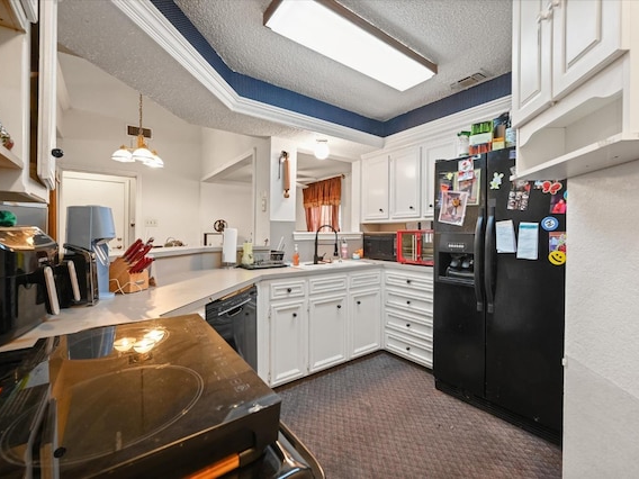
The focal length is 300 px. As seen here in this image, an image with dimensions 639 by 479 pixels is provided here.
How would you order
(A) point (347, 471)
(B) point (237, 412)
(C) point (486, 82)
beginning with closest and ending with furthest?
(B) point (237, 412), (A) point (347, 471), (C) point (486, 82)

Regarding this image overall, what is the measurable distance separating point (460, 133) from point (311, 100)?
1.34 meters

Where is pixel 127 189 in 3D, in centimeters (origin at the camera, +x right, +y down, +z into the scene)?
(-270, -71, 440)

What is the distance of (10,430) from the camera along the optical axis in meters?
0.45

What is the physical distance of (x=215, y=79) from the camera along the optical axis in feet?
6.71

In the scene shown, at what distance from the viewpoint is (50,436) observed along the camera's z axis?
43cm

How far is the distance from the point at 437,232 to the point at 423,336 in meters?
0.93

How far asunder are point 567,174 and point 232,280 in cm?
182

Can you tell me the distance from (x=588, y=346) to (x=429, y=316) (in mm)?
1513

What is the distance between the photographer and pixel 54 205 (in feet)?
5.39

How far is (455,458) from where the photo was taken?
61.3 inches

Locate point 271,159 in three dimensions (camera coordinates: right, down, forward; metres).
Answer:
(-0.45, -0.77, 2.90)

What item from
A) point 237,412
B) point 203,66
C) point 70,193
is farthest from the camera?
point 70,193

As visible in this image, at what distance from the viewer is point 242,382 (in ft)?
1.88

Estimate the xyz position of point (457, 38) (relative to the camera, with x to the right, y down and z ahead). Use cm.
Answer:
(90, -130, 189)

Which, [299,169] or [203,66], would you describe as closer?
[203,66]

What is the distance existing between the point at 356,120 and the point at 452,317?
2.11 meters

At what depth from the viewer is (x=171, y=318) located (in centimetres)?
107

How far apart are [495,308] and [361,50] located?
1.87m

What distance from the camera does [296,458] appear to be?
1.54 ft

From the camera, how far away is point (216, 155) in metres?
4.40

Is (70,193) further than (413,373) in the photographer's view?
Yes

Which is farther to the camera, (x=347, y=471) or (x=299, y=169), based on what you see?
(x=299, y=169)
